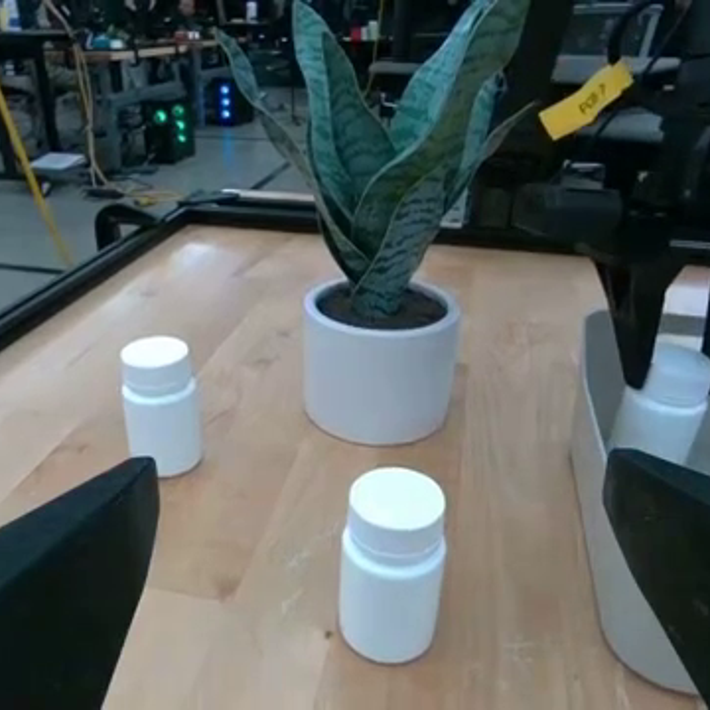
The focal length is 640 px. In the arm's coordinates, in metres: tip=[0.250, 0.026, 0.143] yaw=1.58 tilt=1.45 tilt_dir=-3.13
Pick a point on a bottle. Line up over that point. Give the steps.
Bottle: at (395, 531)
Going straight down, the gripper lands: below the image
Offset right in the image: about 0.019 m
Offset up in the image: about 0.086 m
Image right, in the arm's axes = (cos(yaw), sin(yaw)) = (cos(1.58), sin(1.58)) = (-0.009, 1.000)
Image up, in the arm's axes = (-sin(yaw), cos(yaw)) = (-1.000, -0.009)
Move = offset right * image right + offset up * image up = 0.019 * (-0.009, 1.000) + 0.086 * (-1.000, -0.009) = (-0.086, 0.018) m
Goal = tip + move = (0.250, 0.026) + (-0.086, 0.018) = (0.164, 0.044) m
Length of the move = sqrt((-0.086)^2 + 0.018^2) = 0.088 m
Already lined up (within 0.02 m)? 0.088 >= 0.02, so no
